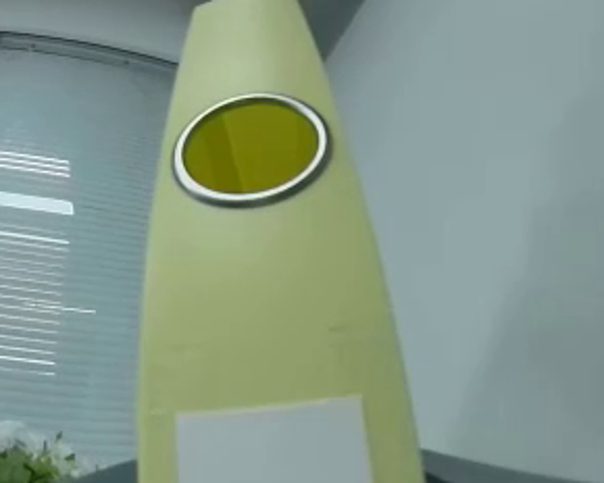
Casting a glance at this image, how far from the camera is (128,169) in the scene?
83.1 centimetres

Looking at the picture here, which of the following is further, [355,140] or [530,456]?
[355,140]

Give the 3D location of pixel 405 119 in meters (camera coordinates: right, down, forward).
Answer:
(0.309, -0.375, 0.924)

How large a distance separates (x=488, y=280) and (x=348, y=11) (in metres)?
1.417

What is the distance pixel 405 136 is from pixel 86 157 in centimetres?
91.4

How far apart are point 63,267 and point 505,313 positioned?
95.8 centimetres

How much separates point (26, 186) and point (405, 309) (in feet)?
3.405

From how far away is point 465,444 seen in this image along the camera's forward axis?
538 mm

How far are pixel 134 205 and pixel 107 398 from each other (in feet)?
1.615

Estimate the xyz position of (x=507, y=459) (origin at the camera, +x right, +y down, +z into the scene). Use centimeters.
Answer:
(40.3, 40.3, 45.2)

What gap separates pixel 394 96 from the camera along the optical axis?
988 mm

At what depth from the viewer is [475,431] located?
1.731ft

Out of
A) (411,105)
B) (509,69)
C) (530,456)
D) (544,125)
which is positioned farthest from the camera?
(411,105)

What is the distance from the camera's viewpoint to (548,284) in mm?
490

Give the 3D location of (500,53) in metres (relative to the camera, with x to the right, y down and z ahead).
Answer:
(0.481, -0.479, 0.664)

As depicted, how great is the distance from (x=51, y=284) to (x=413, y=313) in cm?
86.7

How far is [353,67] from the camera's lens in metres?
1.240

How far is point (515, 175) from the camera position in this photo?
593mm

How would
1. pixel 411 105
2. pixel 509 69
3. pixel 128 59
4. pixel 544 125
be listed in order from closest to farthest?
pixel 544 125
pixel 509 69
pixel 411 105
pixel 128 59

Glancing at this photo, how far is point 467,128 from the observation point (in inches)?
28.54

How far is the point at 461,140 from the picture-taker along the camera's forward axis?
2.405 feet

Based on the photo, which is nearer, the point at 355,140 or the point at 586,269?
the point at 586,269

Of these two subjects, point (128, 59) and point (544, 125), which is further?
point (128, 59)
